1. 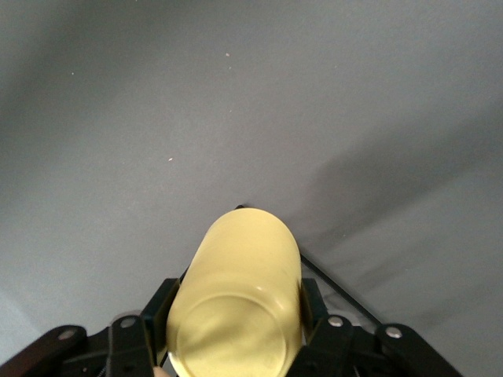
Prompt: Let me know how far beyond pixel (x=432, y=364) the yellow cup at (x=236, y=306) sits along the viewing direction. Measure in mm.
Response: ~29 millimetres.

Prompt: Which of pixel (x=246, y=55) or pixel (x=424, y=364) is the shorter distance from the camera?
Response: Pixel (x=424, y=364).

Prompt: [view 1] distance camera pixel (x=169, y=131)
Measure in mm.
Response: ~335 millimetres.

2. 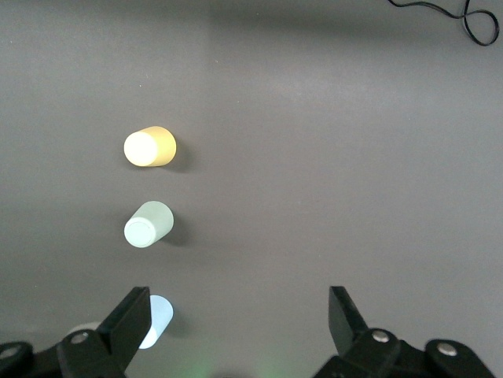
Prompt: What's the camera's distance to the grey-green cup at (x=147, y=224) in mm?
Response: ~519 millimetres.

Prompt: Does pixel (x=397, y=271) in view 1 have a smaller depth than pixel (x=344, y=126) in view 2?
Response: Yes.

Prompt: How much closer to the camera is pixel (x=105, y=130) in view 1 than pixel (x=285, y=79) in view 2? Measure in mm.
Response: 207 millimetres.

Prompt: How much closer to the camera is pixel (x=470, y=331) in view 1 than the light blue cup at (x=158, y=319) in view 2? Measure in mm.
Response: 271 millimetres.

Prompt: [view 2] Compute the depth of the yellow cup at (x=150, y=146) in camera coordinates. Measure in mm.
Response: ~483 millimetres.

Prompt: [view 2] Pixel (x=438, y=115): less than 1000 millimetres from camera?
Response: Yes.

